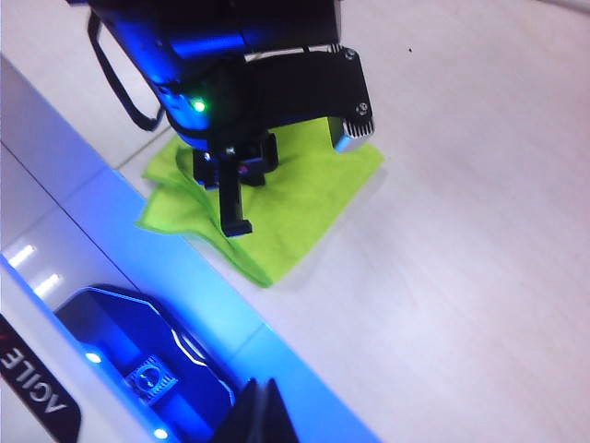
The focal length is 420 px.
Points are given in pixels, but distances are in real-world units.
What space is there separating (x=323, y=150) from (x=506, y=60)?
225 millimetres

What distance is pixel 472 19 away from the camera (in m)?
0.44

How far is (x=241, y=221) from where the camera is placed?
25.3 cm

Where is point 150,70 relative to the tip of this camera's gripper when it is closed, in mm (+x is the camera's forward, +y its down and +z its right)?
(111, -111, -65)

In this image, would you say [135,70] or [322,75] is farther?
[135,70]

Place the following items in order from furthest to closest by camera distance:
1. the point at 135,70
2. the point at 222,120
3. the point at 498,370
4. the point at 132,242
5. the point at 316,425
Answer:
1. the point at 132,242
2. the point at 316,425
3. the point at 135,70
4. the point at 498,370
5. the point at 222,120

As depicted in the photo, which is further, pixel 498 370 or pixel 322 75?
pixel 498 370

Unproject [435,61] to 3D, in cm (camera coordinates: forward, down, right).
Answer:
(42.7, -16.1, 13.7)

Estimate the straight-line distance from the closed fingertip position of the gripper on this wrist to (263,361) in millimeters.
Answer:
963

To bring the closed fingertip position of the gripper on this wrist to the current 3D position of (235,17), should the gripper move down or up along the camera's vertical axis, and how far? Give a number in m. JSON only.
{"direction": "up", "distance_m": 0.122}

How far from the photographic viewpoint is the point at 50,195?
1092mm

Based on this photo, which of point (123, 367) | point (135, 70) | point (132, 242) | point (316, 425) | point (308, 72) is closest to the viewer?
point (308, 72)

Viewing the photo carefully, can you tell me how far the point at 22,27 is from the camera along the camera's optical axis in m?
0.41

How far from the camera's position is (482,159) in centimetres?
40.1

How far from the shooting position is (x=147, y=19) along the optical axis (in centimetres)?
17.8

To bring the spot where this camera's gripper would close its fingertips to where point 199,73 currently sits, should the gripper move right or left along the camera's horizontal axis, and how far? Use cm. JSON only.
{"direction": "left", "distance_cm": 4.2}

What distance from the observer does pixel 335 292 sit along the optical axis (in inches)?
14.09

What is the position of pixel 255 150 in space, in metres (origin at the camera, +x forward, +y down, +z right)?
(0.269, -0.044, -0.029)

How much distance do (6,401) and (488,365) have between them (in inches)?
14.46

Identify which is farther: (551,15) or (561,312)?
(551,15)

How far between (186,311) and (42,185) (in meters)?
0.51

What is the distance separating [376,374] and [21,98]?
1260 mm

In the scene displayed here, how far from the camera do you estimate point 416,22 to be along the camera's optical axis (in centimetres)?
43.8

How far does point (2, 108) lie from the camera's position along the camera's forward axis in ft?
3.79

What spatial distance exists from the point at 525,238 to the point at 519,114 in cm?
12.6

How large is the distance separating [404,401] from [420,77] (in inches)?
11.88

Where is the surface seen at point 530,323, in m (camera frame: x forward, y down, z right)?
(0.361, 0.089, 0.197)
